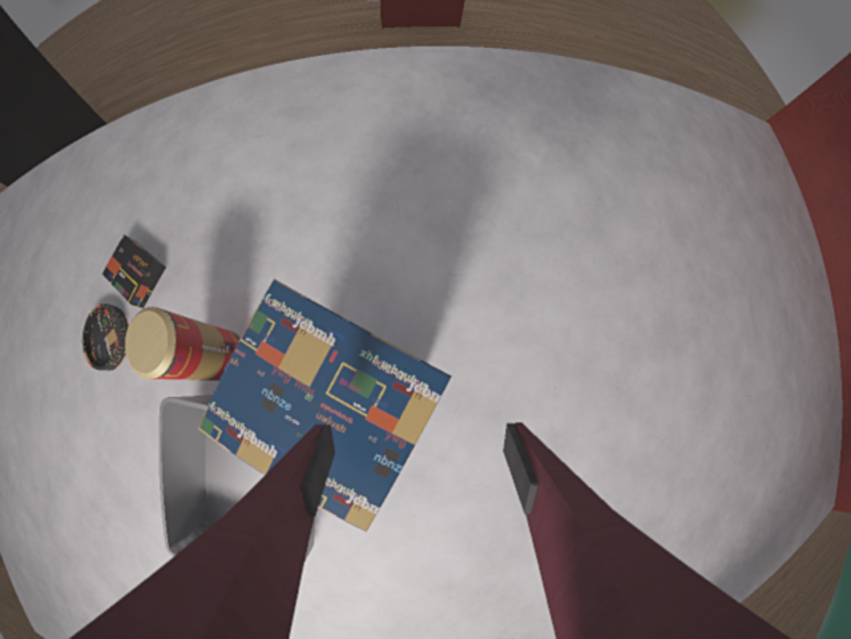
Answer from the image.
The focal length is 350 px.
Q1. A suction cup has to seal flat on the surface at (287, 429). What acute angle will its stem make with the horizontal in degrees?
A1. approx. 90°

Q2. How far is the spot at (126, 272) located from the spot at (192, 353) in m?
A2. approx. 0.209 metres

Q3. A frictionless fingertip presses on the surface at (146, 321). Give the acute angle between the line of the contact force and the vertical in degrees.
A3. approx. 0°

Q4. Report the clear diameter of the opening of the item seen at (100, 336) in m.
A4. approx. 0.074 metres

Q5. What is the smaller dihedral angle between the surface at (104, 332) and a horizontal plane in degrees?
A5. approx. 0°

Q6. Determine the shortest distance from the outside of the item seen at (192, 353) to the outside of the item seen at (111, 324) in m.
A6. approx. 0.123 metres

